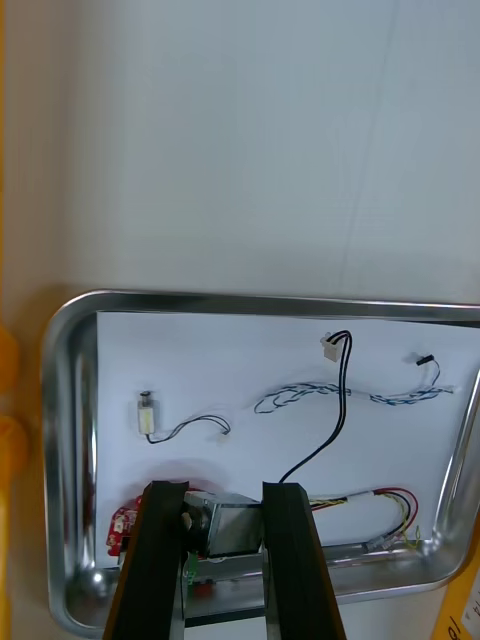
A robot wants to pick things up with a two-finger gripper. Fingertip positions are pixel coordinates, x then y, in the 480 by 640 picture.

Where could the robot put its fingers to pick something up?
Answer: [[122, 419], [171, 409]]

